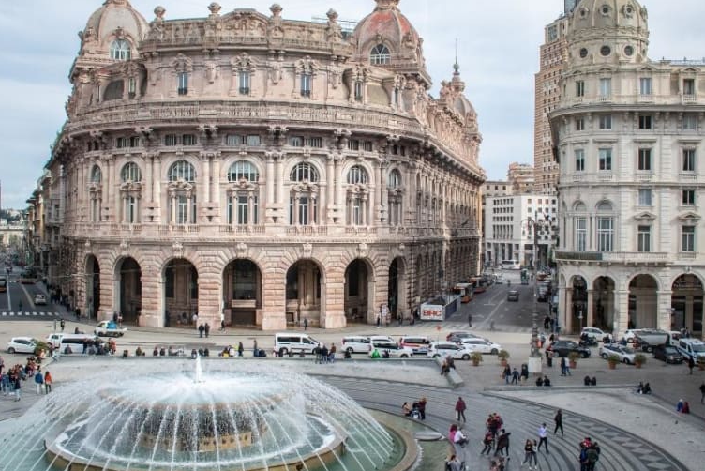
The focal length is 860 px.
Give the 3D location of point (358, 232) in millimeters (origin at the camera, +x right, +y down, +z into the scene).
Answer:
(469, -257, 66938)

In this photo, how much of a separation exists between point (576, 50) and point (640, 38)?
4699 mm

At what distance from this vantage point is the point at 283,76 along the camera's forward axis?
2584 inches

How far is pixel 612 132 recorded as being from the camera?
62.4m

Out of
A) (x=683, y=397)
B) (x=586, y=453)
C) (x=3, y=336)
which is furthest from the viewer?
(x=3, y=336)

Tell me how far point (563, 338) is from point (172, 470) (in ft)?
134

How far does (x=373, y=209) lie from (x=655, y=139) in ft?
71.2

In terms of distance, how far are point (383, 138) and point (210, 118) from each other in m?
14.0

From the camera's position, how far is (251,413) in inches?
1123

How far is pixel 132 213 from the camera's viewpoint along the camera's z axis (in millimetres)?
67332

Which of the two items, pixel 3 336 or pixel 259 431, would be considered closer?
pixel 259 431

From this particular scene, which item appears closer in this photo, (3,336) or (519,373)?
(519,373)

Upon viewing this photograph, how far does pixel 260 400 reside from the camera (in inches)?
1143

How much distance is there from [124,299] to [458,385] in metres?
36.4

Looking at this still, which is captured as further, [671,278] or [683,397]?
[671,278]

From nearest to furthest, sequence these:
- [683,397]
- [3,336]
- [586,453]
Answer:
[586,453] < [683,397] < [3,336]

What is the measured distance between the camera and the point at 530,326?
72996mm

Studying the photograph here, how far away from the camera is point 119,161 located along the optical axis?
67191mm

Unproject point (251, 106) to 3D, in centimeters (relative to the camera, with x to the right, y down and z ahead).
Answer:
(-744, -951, 6373)

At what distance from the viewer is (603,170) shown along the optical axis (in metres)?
62.7

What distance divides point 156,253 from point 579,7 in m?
37.6

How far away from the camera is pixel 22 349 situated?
5410 centimetres

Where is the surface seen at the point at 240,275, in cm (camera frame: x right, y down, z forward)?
(-876, 311, 6755)
